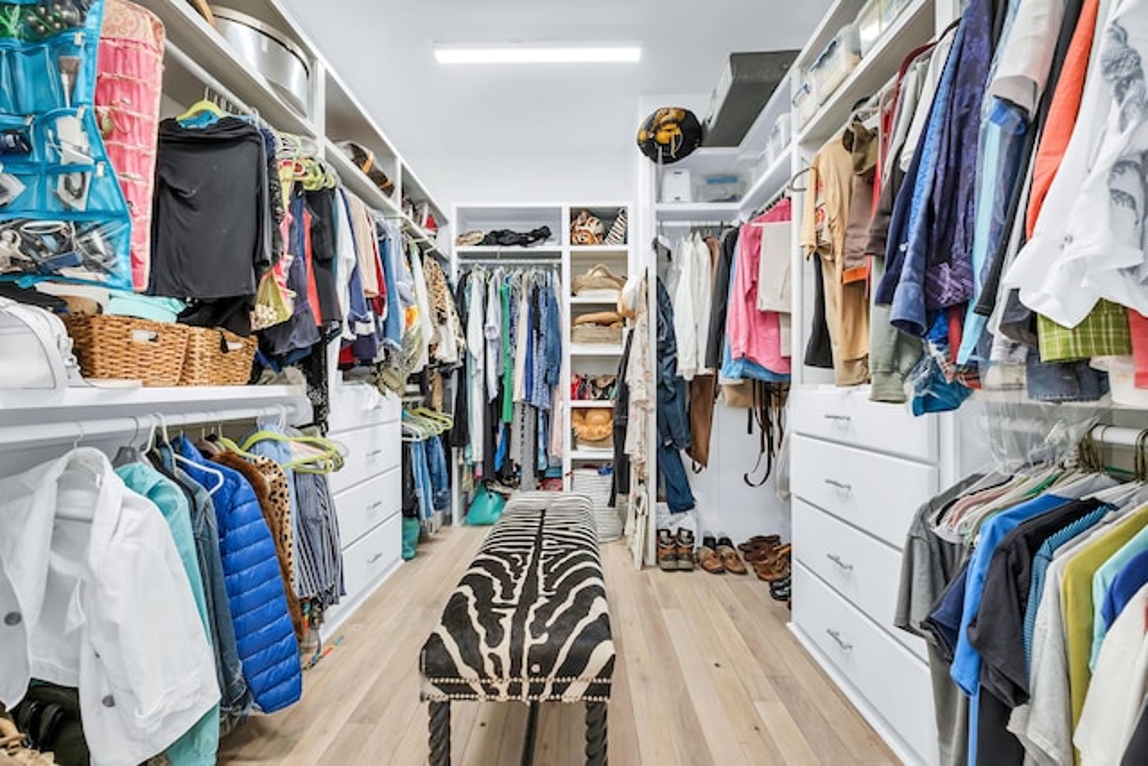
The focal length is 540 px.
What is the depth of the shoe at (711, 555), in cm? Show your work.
Opposite edges: (705, 536), (717, 574)
True span across the line of sight ~ 20.5 cm
Span in the image = sqrt((717 - 705)**2 + (574 - 536)**2) = 40 px
Distance = focal length * true span / span in the image = 540 * 20.5 / 40 = 276.8 cm
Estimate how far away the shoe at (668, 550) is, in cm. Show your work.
Opposite edges: (666, 529), (667, 571)
True span across the line of sight ~ 21.3 cm
Span in the image = sqrt((667 - 666)**2 + (571 - 529)**2) = 42 px
Distance = focal length * true span / span in the image = 540 * 21.3 / 42 = 273.9 cm
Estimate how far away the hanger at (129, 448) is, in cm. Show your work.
Opposite edges: (137, 419), (114, 468)
True span across the line of sight ~ 11.8 cm
Span in the image = sqrt((137 - 114)**2 + (468 - 419)**2) = 54 px
Distance = focal length * true span / span in the image = 540 * 11.8 / 54 = 118.0 cm
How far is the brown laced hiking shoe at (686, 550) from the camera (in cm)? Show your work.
Opposite edges: (686, 529), (686, 571)
True span across the line of sight ~ 21.2 cm
Span in the image = 571 - 529 = 42 px
Distance = focal length * true span / span in the image = 540 * 21.2 / 42 = 272.6 cm
